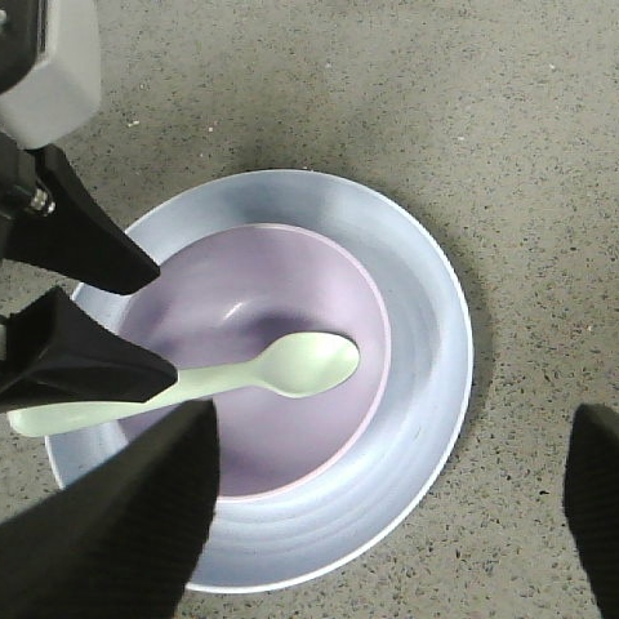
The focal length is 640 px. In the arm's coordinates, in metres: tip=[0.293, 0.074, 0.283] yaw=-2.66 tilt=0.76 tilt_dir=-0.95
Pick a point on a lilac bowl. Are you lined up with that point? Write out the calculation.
Lilac bowl: pixel (245, 286)
Where the gripper would land if lowered vertically: (442, 504)
Gap right in the image ≈ -0.105 m
Gap up in the image ≈ 0.111 m
Image right, in the arm's axes = (cos(yaw), sin(yaw)) = (cos(-2.66), sin(-2.66)) = (-0.886, -0.463)
Image up, in the arm's axes = (-sin(yaw), cos(yaw)) = (0.463, -0.886)
Move = gap right × image right + gap up × image up = -0.105 × (-0.886, -0.463) + 0.111 × (0.463, -0.886) = (0.144, -0.050) m
Goal = tip + move = (0.293, 0.074) + (0.144, -0.050) = (0.437, 0.024) m
Distance to move = √(0.144² + (-0.050)²) = 0.152 m
Lined up (within 0.02 m)? 0.152 ≥ 0.02, so no
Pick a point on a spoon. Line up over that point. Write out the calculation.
Spoon: pixel (302, 364)
Where the gripper would land if lowered vertically: (442, 504)
Gap right in the image ≈ -0.071 m
Gap up in the image ≈ 0.067 m
Image right, in the arm's axes = (cos(yaw), sin(yaw)) = (cos(-2.66), sin(-2.66)) = (-0.886, -0.463)
Image up, in the arm's axes = (-sin(yaw), cos(yaw)) = (0.463, -0.886)
Move = gap right × image right + gap up × image up = -0.071 × (-0.886, -0.463) + 0.067 × (0.463, -0.886) = (0.094, -0.026) m
Goal = tip + move = (0.293, 0.074) + (0.094, -0.026) = (0.387, 0.048) m
Distance to move = √(0.094² + (-0.026)²) = 0.098 m
Lined up before the move (within 0.02 m)? 0.098 ≥ 0.02, so no
